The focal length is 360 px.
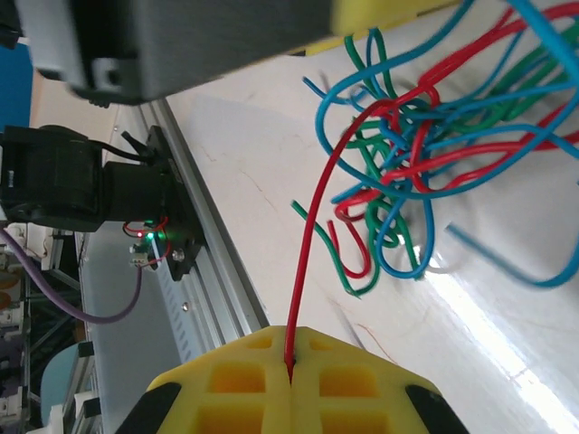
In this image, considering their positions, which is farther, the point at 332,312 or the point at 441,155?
the point at 332,312

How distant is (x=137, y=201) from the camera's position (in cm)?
35.4

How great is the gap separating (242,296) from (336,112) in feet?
0.495

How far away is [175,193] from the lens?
14.18 inches

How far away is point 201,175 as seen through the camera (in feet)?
1.124

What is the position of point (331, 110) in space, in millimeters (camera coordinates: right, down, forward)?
(25, -61, 203)

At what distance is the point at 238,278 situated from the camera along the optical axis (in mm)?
279

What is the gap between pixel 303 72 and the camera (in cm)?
22.4

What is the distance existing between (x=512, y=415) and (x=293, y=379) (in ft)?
0.348

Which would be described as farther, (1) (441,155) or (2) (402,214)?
(2) (402,214)

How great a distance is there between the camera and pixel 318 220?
0.679 feet

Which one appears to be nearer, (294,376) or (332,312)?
(294,376)

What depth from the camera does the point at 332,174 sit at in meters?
0.201

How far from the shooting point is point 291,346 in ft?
0.248

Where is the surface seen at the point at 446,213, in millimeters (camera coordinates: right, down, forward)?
(66, -1, 147)

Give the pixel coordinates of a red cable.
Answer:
(307, 238)

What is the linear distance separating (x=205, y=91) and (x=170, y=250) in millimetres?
163

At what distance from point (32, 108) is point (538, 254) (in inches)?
27.17
